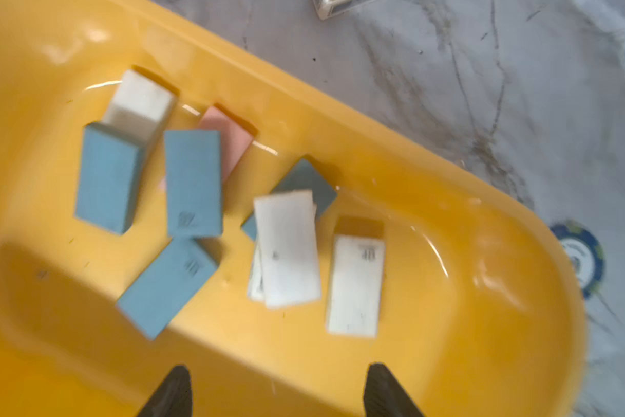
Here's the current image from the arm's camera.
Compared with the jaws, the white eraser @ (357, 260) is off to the right.
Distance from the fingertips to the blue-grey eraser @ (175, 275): 83 millimeters.
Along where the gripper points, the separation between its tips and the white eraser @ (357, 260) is 72 millimeters.
